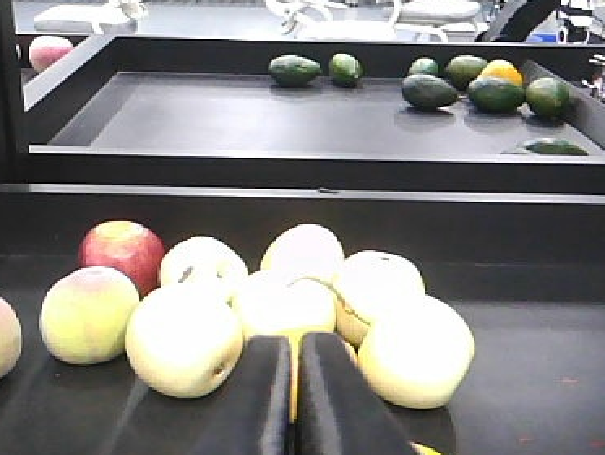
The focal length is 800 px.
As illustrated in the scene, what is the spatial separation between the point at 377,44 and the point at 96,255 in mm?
994

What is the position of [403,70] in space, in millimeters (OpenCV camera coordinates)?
(196, -308, 1564)

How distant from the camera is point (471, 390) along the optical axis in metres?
0.624

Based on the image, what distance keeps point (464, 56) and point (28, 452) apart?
121.3 cm

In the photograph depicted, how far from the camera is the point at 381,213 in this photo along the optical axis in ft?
2.659

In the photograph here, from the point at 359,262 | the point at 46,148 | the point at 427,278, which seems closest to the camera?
the point at 359,262

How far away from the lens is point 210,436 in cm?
8.8

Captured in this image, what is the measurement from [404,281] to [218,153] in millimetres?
331

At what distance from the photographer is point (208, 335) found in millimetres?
582

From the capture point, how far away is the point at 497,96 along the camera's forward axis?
134.5cm

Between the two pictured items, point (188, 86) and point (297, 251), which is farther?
point (188, 86)

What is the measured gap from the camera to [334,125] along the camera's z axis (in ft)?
4.127

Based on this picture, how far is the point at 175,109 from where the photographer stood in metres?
1.320

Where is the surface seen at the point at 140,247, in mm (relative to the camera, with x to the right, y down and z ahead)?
(-144, 18, 712)

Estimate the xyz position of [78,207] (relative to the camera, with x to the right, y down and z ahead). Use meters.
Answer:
(-0.226, -0.021, 0.807)

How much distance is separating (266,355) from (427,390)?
482mm

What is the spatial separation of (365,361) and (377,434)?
1.671ft

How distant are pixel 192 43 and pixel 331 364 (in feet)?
4.964

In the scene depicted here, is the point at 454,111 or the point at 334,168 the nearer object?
the point at 334,168

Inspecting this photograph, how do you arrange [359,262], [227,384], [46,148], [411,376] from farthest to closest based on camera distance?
1. [46,148]
2. [359,262]
3. [411,376]
4. [227,384]

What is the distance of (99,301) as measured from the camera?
62.8 cm

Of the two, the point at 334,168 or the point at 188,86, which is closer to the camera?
the point at 334,168

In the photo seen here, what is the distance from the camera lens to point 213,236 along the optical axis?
819mm
